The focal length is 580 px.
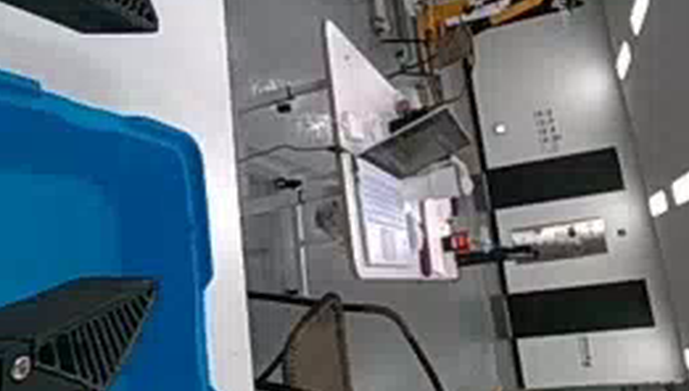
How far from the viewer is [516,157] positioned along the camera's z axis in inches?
307.05

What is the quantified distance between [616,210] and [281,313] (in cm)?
643.2

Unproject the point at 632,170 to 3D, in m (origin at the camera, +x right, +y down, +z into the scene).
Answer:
(3.748, -0.332, 7.395)

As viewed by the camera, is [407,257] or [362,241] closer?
[362,241]

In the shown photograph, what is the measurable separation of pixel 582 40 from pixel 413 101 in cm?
677.1

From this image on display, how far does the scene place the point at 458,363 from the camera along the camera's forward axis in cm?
563.6

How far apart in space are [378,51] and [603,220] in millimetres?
4637

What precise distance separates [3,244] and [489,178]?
7861mm

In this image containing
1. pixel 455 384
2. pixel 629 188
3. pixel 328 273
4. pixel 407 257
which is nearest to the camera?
pixel 407 257

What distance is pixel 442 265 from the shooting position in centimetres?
194.7

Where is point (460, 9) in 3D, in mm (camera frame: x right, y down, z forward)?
(1303, -2092, 6273)

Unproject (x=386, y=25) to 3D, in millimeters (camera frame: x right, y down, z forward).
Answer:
(357, -1445, 4755)

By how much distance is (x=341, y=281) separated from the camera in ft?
10.109

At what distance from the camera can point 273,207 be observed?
137.4 centimetres

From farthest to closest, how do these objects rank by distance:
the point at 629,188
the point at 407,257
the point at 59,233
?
the point at 629,188 > the point at 407,257 > the point at 59,233

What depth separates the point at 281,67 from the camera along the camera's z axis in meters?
2.747

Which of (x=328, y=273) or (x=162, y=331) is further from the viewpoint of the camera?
(x=328, y=273)

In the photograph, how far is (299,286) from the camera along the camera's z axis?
7.977 ft

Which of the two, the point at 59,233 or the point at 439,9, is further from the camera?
the point at 439,9

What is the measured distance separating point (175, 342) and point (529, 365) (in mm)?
8285

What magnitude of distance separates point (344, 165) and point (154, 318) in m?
0.797

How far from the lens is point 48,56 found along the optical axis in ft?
1.426

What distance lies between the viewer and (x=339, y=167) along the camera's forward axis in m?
1.219
